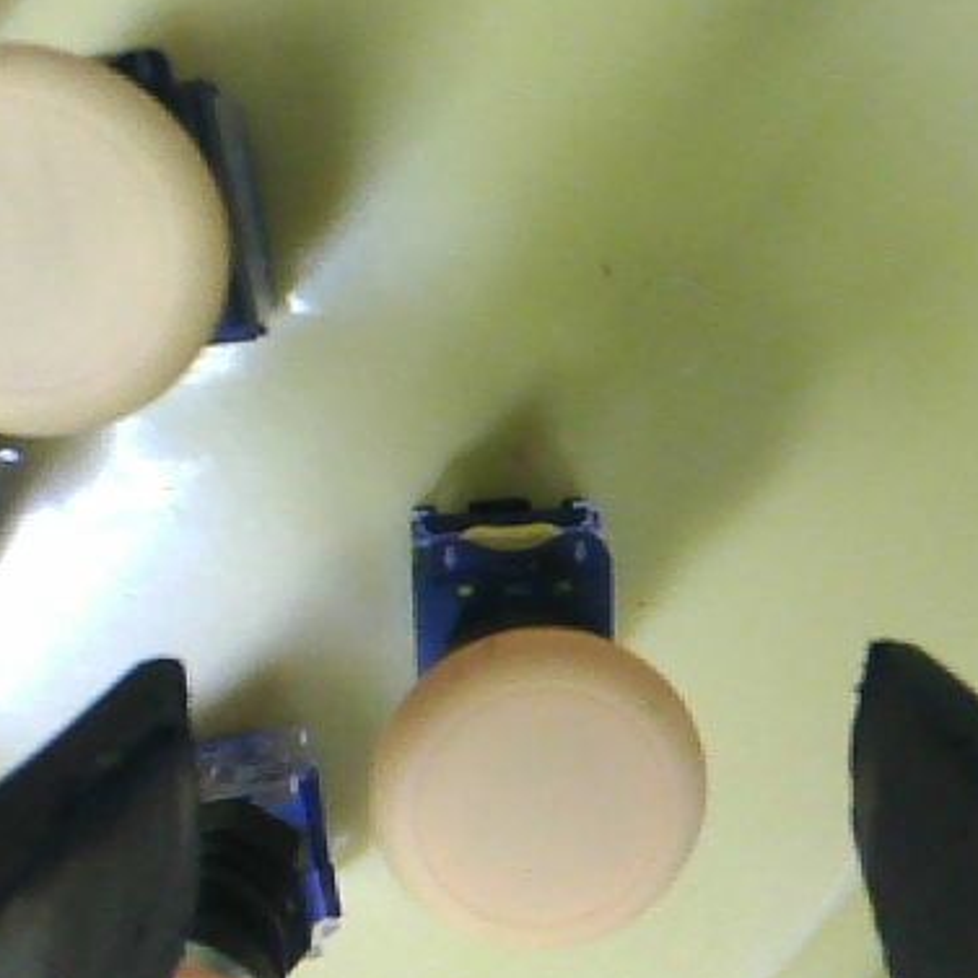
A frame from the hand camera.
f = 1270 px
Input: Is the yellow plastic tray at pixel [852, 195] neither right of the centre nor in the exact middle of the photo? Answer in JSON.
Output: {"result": "no"}
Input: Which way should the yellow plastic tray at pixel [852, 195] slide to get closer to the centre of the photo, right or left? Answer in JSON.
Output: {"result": "left"}
